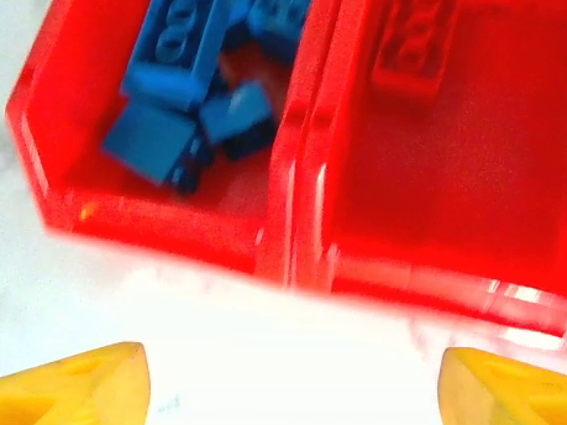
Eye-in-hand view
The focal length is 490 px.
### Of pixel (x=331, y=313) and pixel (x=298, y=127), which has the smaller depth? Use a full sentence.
Of pixel (x=298, y=127) and pixel (x=331, y=313), the one nearer the lens is pixel (x=298, y=127).

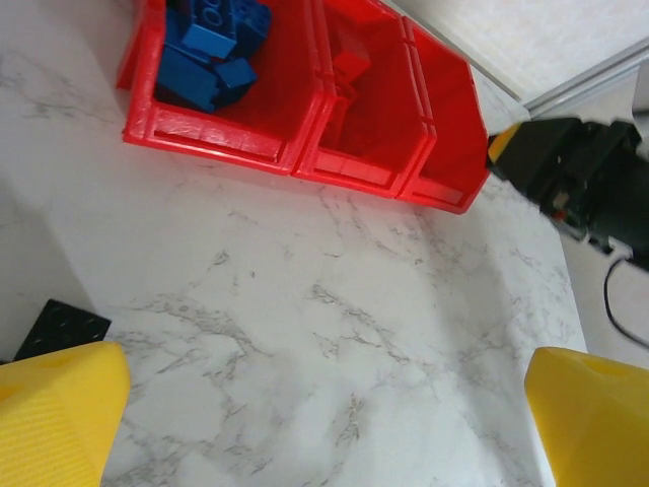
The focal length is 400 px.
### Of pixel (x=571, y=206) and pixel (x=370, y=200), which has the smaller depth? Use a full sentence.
Of pixel (x=370, y=200) and pixel (x=571, y=206), the one nearer the lens is pixel (x=571, y=206).

